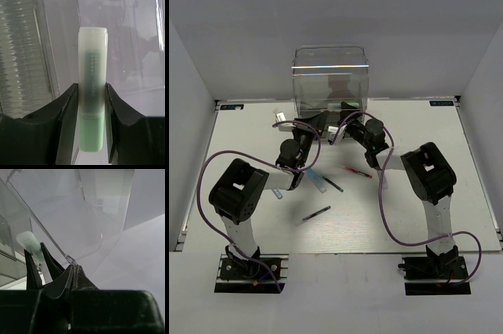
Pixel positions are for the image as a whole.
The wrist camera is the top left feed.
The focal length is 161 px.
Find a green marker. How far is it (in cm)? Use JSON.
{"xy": [93, 91], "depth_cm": 13.3}
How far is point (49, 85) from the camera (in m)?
0.133
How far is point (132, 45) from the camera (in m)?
0.307
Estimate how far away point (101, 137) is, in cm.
14.3
